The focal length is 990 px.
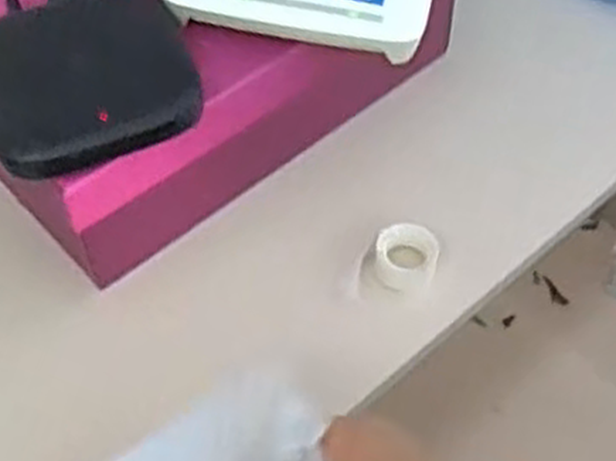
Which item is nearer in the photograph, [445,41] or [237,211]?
[237,211]

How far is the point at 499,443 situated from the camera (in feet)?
2.551

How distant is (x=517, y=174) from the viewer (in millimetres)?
641

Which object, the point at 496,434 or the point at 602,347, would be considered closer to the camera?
the point at 496,434

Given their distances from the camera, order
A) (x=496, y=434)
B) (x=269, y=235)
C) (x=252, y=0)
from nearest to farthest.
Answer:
1. (x=252, y=0)
2. (x=269, y=235)
3. (x=496, y=434)

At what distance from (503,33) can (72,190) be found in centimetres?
35.2

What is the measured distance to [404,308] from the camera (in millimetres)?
580

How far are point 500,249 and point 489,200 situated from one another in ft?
0.121

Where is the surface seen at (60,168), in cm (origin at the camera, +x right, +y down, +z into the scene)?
(-12.3, -3.1, 49.2)

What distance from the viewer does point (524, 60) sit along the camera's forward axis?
695mm

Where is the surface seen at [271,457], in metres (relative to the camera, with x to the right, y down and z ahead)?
(-0.016, 0.098, 0.434)

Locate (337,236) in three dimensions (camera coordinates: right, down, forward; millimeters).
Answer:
(18, 4, 607)

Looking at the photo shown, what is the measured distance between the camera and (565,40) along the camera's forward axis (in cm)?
70.7

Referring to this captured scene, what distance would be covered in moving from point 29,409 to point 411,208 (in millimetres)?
255

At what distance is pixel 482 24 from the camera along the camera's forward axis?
2.342 ft

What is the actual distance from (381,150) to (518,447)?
28.2cm

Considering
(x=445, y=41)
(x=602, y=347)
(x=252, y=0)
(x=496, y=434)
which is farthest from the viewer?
(x=602, y=347)

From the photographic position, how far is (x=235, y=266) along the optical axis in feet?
1.953

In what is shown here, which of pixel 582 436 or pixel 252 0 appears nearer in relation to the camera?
pixel 252 0

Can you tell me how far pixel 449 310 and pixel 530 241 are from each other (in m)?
0.076

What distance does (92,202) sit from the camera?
51.7 centimetres

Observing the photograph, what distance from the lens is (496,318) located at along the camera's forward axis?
88.4cm

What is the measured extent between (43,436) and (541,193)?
1.097 feet
